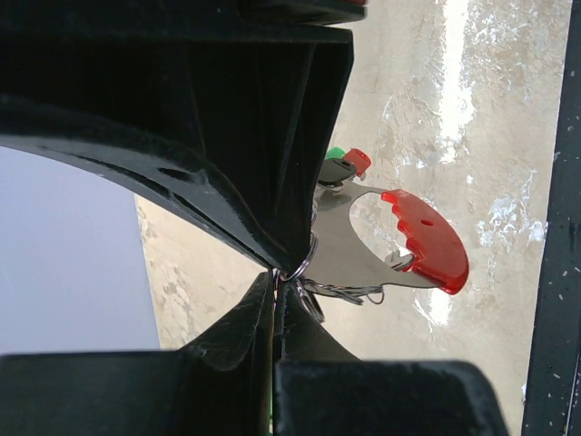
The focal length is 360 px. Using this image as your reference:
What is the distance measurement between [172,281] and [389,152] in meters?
0.52

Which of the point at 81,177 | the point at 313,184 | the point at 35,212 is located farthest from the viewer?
the point at 81,177

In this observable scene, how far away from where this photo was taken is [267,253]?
112mm

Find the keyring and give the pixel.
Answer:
[300, 270]

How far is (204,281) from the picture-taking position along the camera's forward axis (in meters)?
0.67

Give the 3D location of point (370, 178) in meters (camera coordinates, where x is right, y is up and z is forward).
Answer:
(0.092, 0.052, 0.435)

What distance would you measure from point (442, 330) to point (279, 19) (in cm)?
43.8

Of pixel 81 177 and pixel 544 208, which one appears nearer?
pixel 544 208

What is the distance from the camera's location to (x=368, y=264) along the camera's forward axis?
0.480 feet

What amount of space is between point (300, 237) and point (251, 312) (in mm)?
37

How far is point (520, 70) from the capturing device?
0.33 metres

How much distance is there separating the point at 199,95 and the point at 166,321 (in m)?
0.79

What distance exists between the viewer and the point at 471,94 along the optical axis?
35.4cm

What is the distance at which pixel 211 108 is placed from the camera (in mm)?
76

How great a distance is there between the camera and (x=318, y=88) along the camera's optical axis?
107mm

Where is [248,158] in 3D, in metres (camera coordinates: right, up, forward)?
(-0.012, 0.016, 0.092)

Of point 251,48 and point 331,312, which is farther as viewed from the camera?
point 331,312

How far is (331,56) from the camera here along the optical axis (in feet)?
0.33
